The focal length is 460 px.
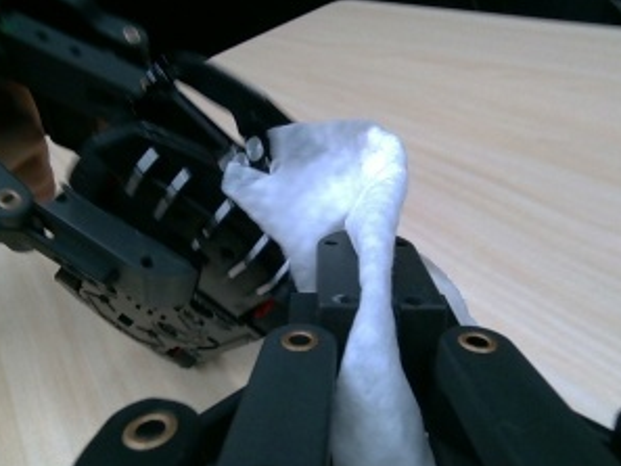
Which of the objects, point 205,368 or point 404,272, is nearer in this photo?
point 404,272

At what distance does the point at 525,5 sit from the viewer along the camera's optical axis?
1335 millimetres

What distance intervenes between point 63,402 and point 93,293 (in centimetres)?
8.2

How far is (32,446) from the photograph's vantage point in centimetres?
19.2

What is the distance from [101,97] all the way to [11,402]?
0.525 feet

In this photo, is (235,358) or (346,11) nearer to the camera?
(235,358)

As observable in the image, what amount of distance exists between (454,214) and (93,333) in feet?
0.657

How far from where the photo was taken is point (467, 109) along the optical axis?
323 millimetres

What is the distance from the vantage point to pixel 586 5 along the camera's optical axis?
1.331 m

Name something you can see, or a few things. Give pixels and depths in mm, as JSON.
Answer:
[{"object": "white wet wipe", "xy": [333, 193], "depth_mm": 121}]

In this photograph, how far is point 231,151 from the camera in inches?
5.03

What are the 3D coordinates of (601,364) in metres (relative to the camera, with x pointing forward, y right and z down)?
(0.167, 0.108, 0.049)

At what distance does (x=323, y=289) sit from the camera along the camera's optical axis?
8.2 centimetres

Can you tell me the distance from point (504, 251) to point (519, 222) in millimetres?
23

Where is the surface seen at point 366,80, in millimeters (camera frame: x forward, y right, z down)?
(393, 49, -132)

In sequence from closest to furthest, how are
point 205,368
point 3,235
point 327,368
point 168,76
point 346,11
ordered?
1. point 327,368
2. point 3,235
3. point 168,76
4. point 205,368
5. point 346,11

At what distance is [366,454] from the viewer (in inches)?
2.67

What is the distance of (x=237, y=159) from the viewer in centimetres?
12.6
